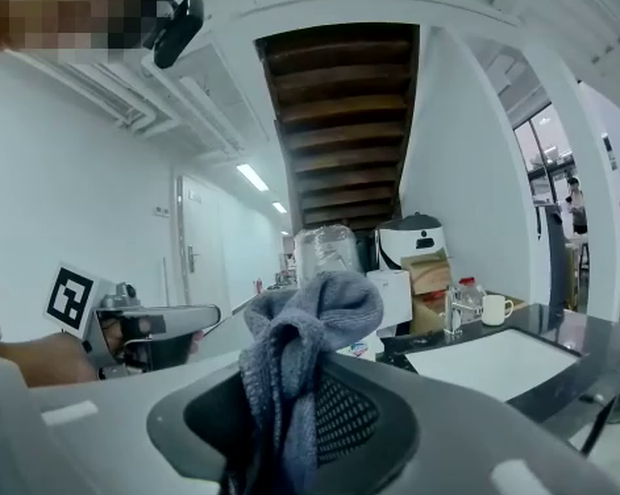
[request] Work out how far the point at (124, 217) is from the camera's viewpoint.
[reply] ~4.1 feet.
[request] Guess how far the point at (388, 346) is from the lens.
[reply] ~1.9 feet.
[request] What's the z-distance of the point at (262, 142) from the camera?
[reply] ~8.1 feet.
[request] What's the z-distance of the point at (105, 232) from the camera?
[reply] ~3.5 feet.
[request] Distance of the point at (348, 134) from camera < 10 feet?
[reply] Yes.
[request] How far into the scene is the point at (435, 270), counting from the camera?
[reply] ~4.1 feet.
